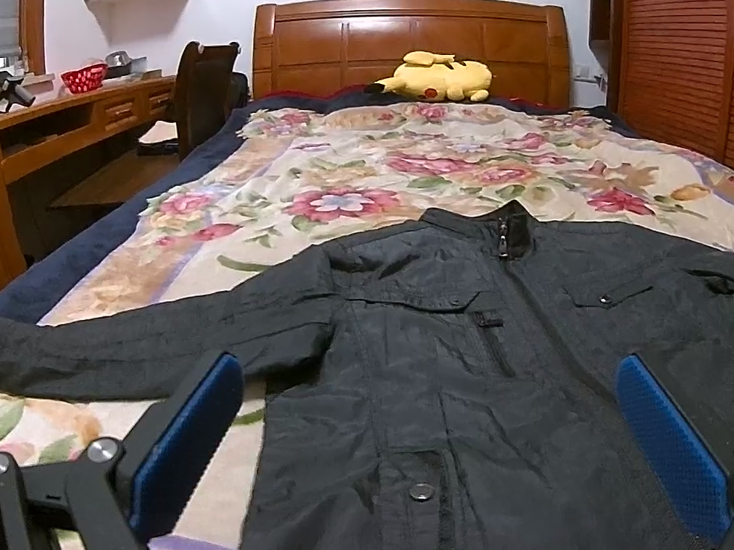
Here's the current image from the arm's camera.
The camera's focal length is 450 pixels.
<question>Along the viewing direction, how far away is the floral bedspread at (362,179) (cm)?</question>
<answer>About 95.7 cm.</answer>
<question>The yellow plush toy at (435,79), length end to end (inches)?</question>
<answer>It comes to about 15.9 in.</answer>
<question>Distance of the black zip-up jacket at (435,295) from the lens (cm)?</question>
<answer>Maybe 49.9 cm.</answer>
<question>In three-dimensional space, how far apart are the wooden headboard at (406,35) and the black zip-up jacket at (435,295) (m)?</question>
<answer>Around 1.681 m.</answer>
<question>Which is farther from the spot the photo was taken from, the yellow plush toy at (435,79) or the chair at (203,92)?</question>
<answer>The yellow plush toy is further away.</answer>
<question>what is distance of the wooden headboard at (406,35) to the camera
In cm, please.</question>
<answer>It's 188.6 cm away.</answer>
